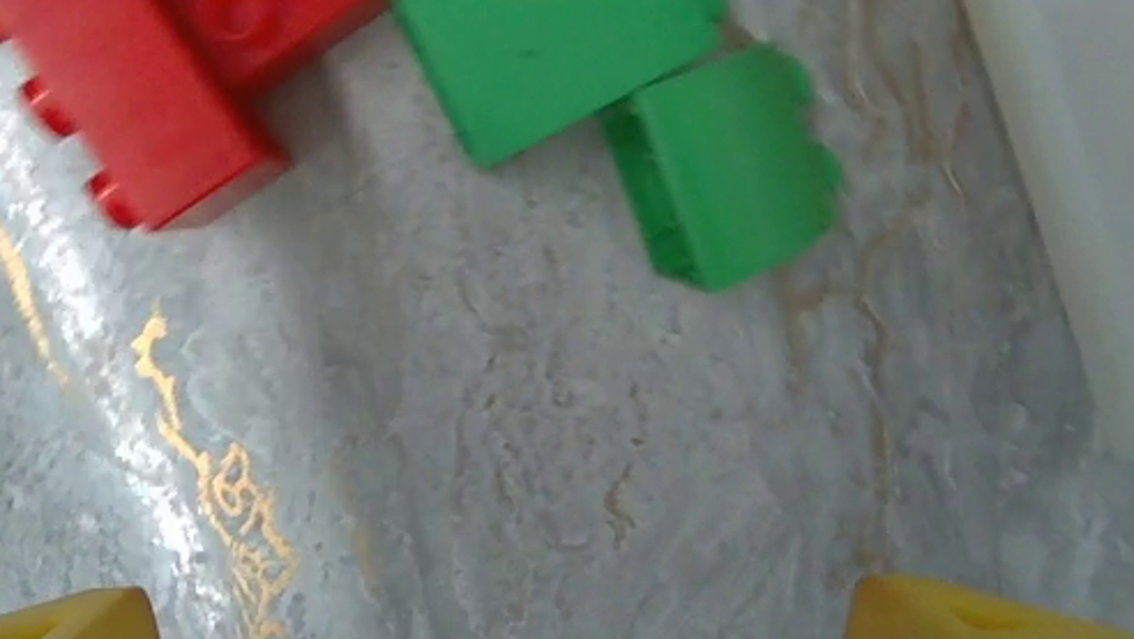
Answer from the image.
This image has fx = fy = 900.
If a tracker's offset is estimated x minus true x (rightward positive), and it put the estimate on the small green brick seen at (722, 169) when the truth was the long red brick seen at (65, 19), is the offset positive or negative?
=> positive
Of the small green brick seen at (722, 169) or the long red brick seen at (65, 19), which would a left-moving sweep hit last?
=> the long red brick
